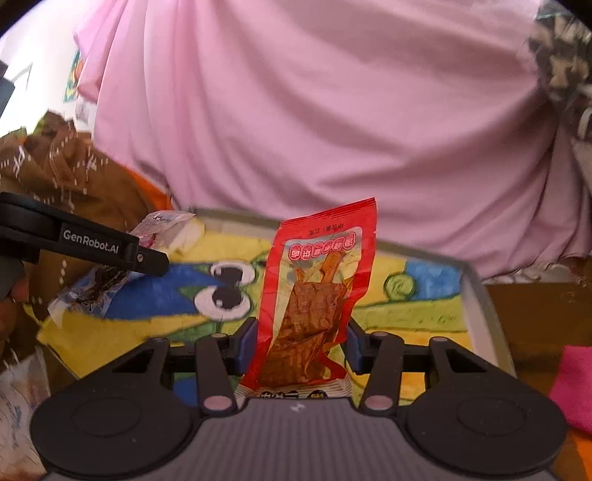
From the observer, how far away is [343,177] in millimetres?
304

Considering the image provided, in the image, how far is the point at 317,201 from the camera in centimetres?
31.6

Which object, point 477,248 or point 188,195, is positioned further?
point 188,195

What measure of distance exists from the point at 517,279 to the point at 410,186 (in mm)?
170

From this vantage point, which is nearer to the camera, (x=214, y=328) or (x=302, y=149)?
(x=214, y=328)

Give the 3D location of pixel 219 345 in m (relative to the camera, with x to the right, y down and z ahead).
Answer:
(-0.029, 0.032, 0.092)

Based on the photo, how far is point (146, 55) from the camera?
294mm

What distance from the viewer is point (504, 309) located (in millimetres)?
194

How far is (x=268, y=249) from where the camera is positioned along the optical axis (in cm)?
30.2

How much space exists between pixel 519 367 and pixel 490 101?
12.59 inches

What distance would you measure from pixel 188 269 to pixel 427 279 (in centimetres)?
24.6

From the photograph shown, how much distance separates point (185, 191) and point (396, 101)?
0.979 ft

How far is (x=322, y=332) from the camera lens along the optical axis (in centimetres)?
12.6

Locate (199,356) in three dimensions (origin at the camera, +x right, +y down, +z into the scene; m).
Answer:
(-0.031, 0.031, 0.078)

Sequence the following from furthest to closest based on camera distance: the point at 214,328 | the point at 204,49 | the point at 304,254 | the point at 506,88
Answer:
the point at 204,49
the point at 506,88
the point at 214,328
the point at 304,254

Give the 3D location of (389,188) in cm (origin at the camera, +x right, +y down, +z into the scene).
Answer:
(10.6, -7.9, 30.2)

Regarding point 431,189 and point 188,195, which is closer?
point 431,189

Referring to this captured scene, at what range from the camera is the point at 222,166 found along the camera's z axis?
33.8 centimetres

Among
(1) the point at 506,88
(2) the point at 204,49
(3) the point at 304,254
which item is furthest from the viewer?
(2) the point at 204,49

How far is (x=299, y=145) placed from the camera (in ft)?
1.025

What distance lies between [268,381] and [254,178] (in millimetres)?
264

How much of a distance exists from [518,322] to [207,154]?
1.306 ft

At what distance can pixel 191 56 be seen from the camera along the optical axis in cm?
30.9
